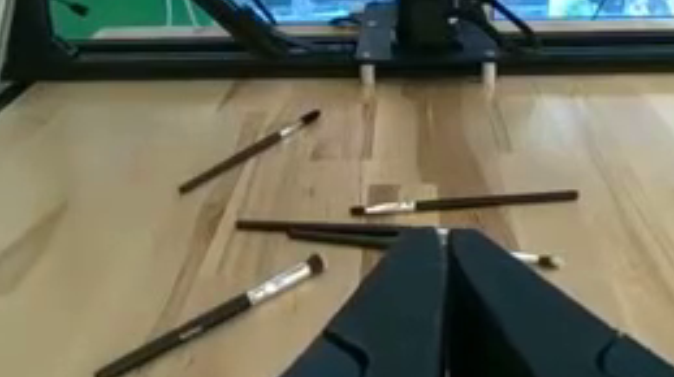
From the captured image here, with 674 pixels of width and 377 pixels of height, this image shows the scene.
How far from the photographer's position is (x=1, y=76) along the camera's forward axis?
2.499ft

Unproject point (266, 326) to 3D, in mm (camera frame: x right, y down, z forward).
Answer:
(-33, 66, 419)

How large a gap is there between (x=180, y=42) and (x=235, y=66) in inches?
2.77

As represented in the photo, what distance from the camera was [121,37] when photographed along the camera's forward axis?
32.68 inches

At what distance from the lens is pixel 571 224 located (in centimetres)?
49.7

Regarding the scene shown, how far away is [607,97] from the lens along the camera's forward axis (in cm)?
68.7

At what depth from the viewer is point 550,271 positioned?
0.451 meters

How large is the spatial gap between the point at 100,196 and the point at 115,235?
5.9cm

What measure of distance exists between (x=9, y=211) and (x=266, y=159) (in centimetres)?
17.0

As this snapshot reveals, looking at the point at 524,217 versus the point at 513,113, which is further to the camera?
the point at 513,113

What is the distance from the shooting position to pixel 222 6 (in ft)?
2.495

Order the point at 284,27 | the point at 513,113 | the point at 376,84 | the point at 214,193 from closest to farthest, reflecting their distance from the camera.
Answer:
the point at 214,193
the point at 513,113
the point at 376,84
the point at 284,27

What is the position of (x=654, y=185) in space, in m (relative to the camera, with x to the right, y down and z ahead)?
(0.205, -0.002, 0.538)

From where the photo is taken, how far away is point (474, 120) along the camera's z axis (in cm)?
65.0

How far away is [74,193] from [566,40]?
0.466m

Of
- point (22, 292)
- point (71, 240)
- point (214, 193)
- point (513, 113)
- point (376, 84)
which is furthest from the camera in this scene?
point (376, 84)

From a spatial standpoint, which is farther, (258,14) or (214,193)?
(258,14)

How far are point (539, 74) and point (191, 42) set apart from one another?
32.6cm

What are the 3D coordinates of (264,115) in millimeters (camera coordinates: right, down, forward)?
(-58, -60, 680)

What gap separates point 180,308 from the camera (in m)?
0.436

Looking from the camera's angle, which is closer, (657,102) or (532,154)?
(532,154)

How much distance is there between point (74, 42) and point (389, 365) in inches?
30.86

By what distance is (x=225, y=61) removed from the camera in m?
0.763
